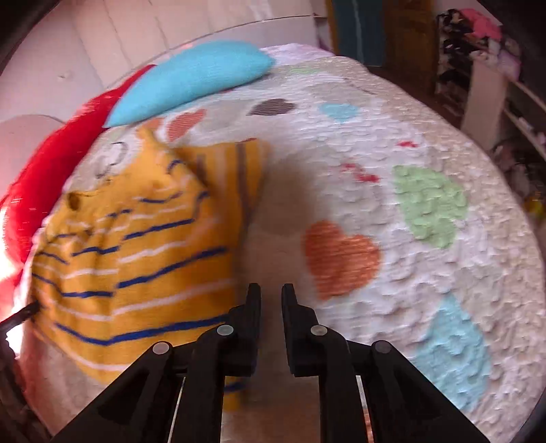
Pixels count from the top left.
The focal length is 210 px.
From the viewpoint, the spot at (336, 261) is farther than the spot at (225, 327) by approximately 58 mm.
The z-distance from the camera to the spot at (261, 155) is 189 mm.
The range from the camera to the spot at (316, 91) is 280 mm.
When the spot at (224, 364) and the spot at (380, 218) are compared by camera distance, the farther is the spot at (380, 218).
The spot at (429, 244) appears at a camera distance of 122 mm.
The distance separating the spot at (380, 218) and the spot at (429, 244) is roughly 44 mm.
